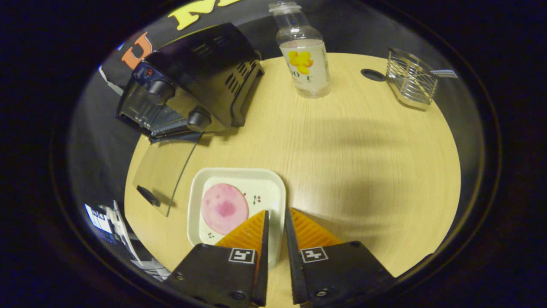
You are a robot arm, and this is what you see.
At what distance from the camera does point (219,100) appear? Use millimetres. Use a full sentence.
From the lens, point (219,100) is about 149 millimetres away.
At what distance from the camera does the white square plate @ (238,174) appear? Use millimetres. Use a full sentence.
From the lens, the white square plate @ (238,174) is about 159 millimetres away.
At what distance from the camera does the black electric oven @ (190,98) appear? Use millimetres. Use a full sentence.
From the lens, the black electric oven @ (190,98) is about 123 millimetres away.
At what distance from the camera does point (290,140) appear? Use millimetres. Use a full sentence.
From the lens, point (290,140) is about 166 millimetres away.
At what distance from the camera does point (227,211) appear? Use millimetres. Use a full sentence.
From the lens, point (227,211) is about 144 millimetres away.
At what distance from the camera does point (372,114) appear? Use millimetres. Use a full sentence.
From the lens, point (372,114) is about 144 millimetres away.
